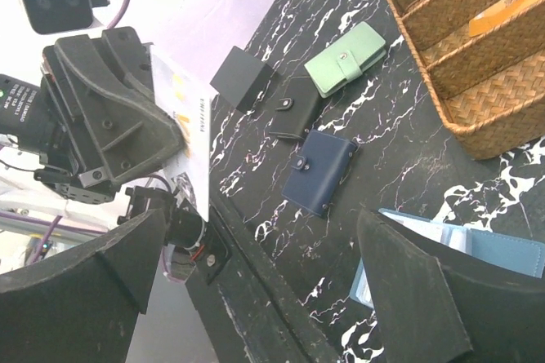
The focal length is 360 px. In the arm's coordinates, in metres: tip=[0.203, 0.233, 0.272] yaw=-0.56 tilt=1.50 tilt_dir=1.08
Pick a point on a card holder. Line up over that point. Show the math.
Card holder: at (299, 106)
Going straight down, the gripper lands at: (464, 309)
Gap right in the picture ≈ -0.134 m
Gap up in the picture ≈ 0.313 m
Picture right, in the arm's axes = (cos(yaw), sin(yaw)) = (cos(-0.56), sin(-0.56)) = (0.847, -0.531)
Picture up, in the arm's axes = (-sin(yaw), cos(yaw)) = (0.531, 0.847)
Move = gap right × picture right + gap up × picture up = -0.134 × (0.847, -0.531) + 0.313 × (0.531, 0.847) = (0.053, 0.336) m
Target = tip + move = (0.203, 0.233) + (0.053, 0.336) = (0.256, 0.569) m
Distance to move = √(0.053² + 0.336²) = 0.340 m
Already lined up (within 0.02 m)? 0.340 ≥ 0.02, so no
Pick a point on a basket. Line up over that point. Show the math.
Basket: at (518, 79)
Going straight down, the gripper lands at: (464, 309)
Gap right in the picture ≈ 0.115 m
Gap up in the picture ≈ 0.190 m
Picture right, in the arm's axes = (cos(yaw), sin(yaw)) = (cos(-0.56), sin(-0.56)) = (0.847, -0.531)
Picture up, in the arm's axes = (-sin(yaw), cos(yaw)) = (0.531, 0.847)
Move = gap right × picture right + gap up × picture up = 0.115 × (0.847, -0.531) + 0.190 × (0.531, 0.847) = (0.198, 0.100) m
Target = tip + move = (0.203, 0.233) + (0.198, 0.100) = (0.401, 0.333) m
Distance to move = √(0.198² + 0.100²) = 0.222 m
Already lined up (within 0.02 m)? 0.222 ≥ 0.02, so no
